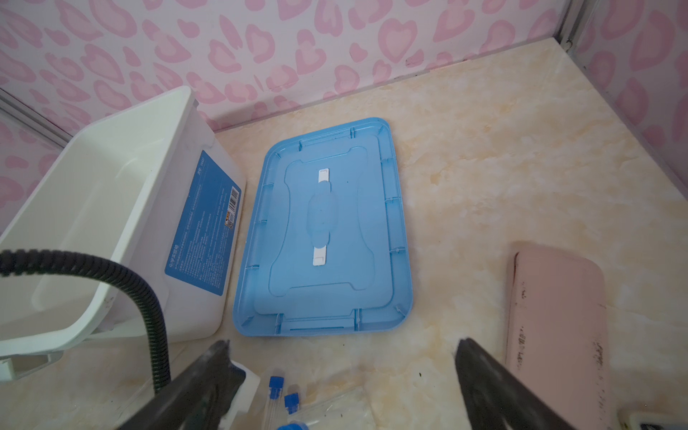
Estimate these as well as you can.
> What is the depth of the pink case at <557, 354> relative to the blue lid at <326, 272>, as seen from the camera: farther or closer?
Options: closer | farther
closer
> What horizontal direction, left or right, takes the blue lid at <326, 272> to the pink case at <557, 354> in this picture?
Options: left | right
right
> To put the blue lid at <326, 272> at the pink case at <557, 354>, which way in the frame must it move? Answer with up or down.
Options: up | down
down
